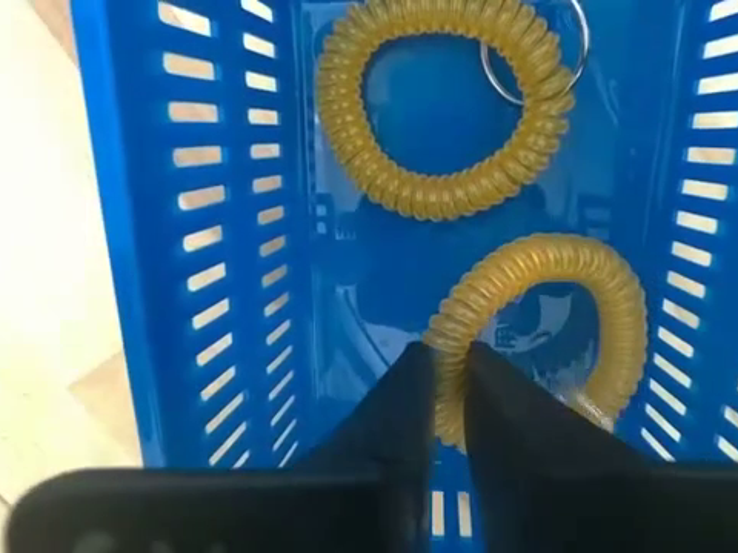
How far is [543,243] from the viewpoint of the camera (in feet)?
0.329

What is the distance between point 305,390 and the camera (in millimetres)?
129

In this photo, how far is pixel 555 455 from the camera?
0.196 feet

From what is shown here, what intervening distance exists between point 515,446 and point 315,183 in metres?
0.076

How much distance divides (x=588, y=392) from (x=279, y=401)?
7.2cm

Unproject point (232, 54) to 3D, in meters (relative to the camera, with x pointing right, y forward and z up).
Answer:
(-0.024, 0.091, 0.040)

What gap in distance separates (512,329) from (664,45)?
0.231 ft

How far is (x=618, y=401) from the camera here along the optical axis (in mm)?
109

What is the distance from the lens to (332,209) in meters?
0.120

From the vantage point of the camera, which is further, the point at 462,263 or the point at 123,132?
the point at 462,263

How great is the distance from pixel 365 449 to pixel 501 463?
0.026 metres

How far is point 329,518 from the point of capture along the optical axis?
0.035 metres

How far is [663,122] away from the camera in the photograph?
10.3 centimetres

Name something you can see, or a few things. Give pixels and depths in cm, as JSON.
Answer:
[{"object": "orange spring keychain", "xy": [543, 332], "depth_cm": 12.2}]

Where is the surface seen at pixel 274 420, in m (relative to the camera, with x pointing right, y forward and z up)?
(-0.021, 0.116, -0.033)

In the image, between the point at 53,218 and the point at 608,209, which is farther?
the point at 53,218

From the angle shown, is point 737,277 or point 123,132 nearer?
point 123,132

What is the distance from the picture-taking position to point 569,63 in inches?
4.10
